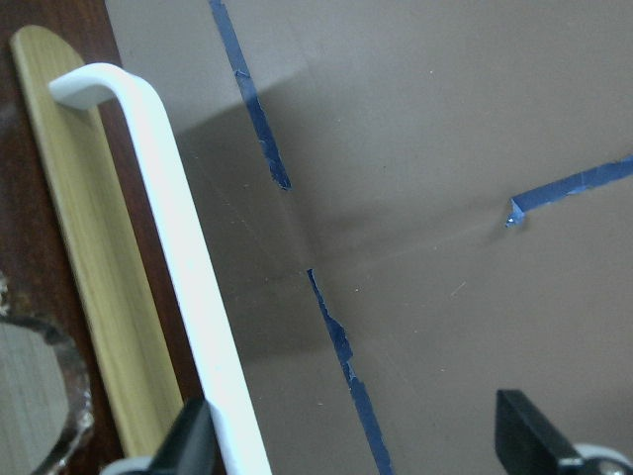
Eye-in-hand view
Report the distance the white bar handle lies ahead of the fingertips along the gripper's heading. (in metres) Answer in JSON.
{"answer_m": 0.009}
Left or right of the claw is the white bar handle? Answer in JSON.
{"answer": "left"}
